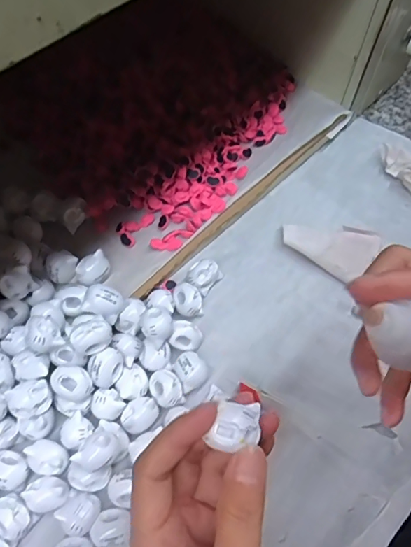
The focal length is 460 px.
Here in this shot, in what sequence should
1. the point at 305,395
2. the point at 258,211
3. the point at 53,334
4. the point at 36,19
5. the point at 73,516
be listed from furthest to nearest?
the point at 258,211 > the point at 305,395 > the point at 53,334 > the point at 73,516 > the point at 36,19

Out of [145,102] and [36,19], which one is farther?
[145,102]

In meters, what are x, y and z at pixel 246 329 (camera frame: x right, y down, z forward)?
(0.030, 0.042, 0.343)

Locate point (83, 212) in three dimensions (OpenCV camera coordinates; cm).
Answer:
(-9.4, -4.6, 36.0)

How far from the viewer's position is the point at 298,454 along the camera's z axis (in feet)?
0.974

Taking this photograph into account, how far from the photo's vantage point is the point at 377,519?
278 mm

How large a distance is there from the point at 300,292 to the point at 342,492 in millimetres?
147

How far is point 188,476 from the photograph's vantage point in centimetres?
20.6

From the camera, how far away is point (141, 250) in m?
0.357

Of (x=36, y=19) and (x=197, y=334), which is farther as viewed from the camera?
(x=197, y=334)

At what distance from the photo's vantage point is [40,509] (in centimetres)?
26.3

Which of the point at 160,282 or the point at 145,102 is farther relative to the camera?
the point at 145,102

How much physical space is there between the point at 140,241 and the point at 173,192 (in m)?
0.052

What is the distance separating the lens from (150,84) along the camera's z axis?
1.377 feet

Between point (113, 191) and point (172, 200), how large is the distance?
47mm

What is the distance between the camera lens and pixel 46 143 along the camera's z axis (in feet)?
1.314

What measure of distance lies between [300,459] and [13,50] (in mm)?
270

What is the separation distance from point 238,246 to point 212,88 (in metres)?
0.153

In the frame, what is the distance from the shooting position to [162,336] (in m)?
0.301

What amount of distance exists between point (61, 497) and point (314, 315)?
215 mm

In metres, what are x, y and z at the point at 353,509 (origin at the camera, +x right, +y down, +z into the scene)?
(0.093, 0.148, 0.281)

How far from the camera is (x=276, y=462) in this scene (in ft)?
0.966

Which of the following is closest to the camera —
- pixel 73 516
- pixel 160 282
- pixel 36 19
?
pixel 36 19
